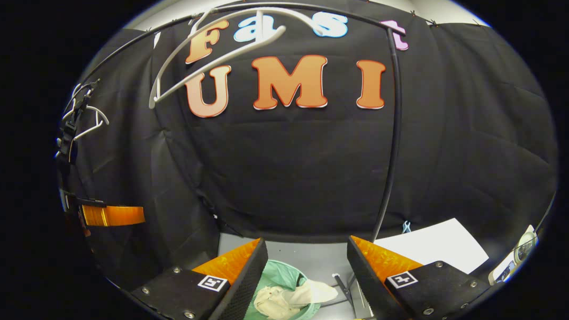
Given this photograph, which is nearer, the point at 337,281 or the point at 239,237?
the point at 337,281

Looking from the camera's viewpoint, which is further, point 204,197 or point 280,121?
point 204,197

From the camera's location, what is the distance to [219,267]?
3.35 inches

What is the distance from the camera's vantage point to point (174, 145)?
3.286 ft

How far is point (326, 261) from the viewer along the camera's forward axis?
101.6 cm

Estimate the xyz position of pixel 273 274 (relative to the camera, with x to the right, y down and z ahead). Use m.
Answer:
(-0.067, 0.589, 0.601)

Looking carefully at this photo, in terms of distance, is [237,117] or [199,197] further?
[199,197]

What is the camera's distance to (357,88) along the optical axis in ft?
2.47

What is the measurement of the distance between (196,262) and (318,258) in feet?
3.05

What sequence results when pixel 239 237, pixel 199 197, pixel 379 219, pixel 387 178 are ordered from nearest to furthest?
pixel 387 178, pixel 379 219, pixel 199 197, pixel 239 237

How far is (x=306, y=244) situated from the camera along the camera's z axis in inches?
46.54

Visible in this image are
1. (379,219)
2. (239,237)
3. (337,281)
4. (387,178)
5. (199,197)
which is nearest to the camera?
(387,178)

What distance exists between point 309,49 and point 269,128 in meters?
0.53

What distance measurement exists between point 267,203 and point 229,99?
2.517 feet

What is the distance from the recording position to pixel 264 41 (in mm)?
121

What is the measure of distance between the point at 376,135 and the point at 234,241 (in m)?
1.41

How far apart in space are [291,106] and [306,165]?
38.0 centimetres

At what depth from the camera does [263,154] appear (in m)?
0.94

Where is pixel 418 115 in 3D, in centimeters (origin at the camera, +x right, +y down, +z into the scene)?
(81.4, -32.9, 76.0)

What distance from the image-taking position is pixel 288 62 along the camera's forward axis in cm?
72.4

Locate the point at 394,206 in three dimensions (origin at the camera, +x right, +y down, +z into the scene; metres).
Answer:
(0.829, 0.403, 1.039)

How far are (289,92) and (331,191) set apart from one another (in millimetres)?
704

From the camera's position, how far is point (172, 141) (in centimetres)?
98.1
